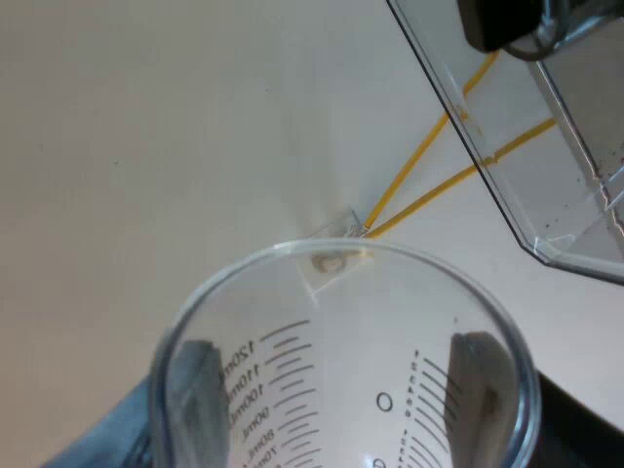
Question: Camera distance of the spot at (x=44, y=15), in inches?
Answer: Around 33.0 in.

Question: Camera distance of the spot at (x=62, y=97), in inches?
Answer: Around 33.4 in.

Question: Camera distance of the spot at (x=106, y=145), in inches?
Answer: Around 33.7 in.

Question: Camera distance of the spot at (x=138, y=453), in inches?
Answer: Around 3.0 in.

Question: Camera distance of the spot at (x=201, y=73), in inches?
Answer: Around 33.5 in.

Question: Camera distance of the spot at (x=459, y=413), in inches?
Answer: Around 4.4 in.

